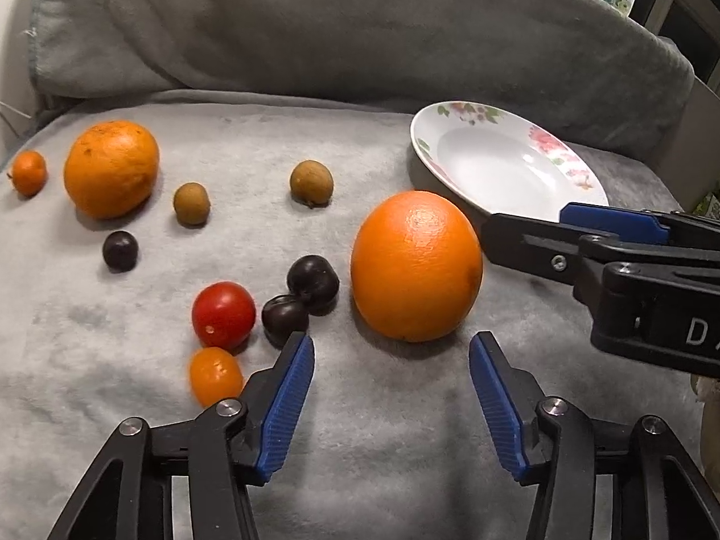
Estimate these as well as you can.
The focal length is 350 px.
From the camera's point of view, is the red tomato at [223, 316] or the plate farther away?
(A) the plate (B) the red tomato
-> (A)
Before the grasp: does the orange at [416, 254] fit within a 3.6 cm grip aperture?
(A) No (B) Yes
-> (A)
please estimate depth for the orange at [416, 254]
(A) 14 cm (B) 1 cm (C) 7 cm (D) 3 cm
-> (A)
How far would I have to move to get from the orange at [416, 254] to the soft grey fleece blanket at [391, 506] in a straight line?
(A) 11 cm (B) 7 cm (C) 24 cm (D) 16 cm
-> (A)
